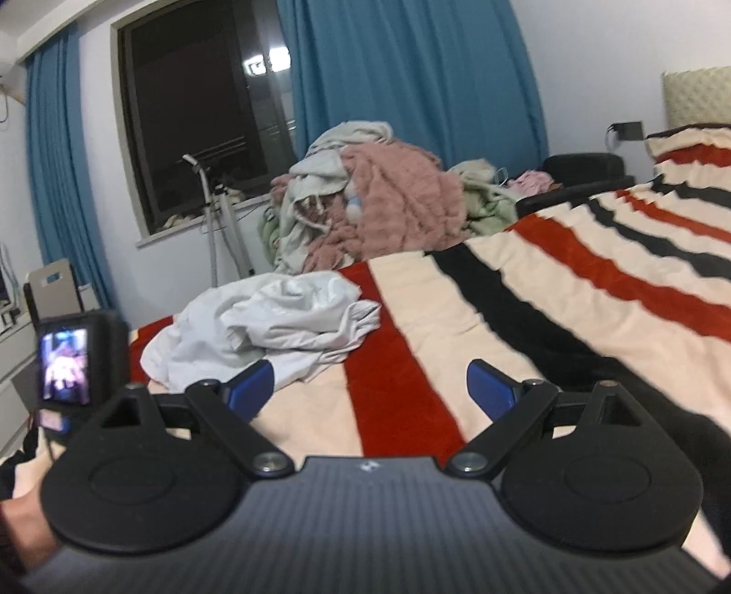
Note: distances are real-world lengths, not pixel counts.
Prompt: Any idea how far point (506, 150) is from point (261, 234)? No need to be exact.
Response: approximately 144 centimeters

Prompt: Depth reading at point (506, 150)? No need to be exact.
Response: approximately 177 centimeters

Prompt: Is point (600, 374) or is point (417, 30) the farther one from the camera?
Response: point (417, 30)

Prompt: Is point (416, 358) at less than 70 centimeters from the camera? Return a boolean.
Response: true

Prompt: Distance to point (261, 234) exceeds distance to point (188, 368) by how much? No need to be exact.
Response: approximately 113 centimeters

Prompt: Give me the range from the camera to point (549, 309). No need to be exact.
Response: approximately 43 centimeters

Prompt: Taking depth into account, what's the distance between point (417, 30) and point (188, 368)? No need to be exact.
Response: approximately 190 centimeters

